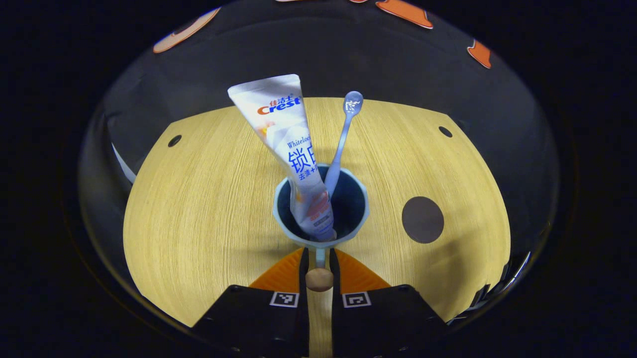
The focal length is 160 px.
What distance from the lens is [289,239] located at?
0.200 m

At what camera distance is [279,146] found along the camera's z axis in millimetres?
87

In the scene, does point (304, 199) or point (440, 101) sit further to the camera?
point (440, 101)

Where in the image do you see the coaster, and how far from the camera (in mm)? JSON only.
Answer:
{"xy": [422, 219], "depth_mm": 217}

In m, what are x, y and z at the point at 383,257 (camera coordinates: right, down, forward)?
(0.092, 0.120, 0.186)

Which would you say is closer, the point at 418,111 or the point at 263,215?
the point at 263,215

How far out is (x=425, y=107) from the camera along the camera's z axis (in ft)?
1.376

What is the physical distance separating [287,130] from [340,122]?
29.7cm

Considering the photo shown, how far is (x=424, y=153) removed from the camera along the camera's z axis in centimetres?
30.3

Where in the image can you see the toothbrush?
[341, 144]

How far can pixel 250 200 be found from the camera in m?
0.229

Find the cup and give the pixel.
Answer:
[352, 209]

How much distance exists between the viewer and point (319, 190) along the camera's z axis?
11.4 cm

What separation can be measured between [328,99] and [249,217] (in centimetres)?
39.8

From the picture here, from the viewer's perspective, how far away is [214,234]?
194 millimetres

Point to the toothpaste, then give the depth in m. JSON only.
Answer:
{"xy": [293, 154], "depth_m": 0.093}

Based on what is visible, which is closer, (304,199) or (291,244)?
(304,199)

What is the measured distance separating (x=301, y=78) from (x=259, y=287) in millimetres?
464

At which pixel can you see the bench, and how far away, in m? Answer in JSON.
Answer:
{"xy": [199, 209], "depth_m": 0.214}

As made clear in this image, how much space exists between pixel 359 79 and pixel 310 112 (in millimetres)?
183

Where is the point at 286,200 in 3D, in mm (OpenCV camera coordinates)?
(-29, 19, 145)

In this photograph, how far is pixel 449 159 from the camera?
0.301 meters
